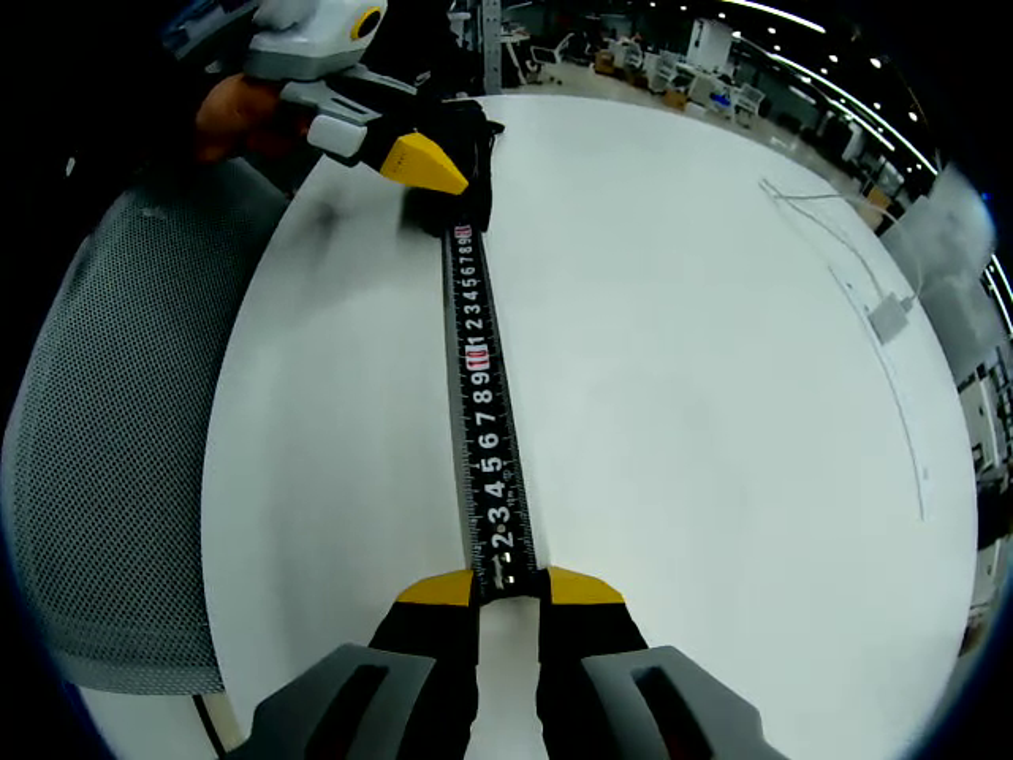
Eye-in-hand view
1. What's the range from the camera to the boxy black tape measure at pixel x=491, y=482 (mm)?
119 mm.
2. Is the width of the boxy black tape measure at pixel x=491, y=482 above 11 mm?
Yes.
